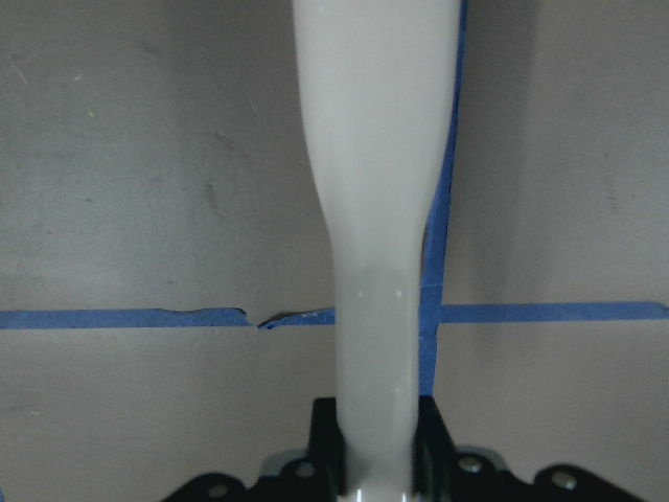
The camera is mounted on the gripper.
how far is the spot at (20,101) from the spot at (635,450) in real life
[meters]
Looks like 0.336 m.
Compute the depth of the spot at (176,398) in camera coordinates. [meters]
Around 0.243 m.
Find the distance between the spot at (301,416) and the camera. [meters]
It's about 0.249 m away.
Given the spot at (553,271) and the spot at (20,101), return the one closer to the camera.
The nearer one is the spot at (20,101).
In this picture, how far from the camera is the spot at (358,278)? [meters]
Approximately 0.139 m.
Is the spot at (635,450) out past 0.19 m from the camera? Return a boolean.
True
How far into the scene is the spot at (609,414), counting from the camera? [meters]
I'd estimate 0.251 m.
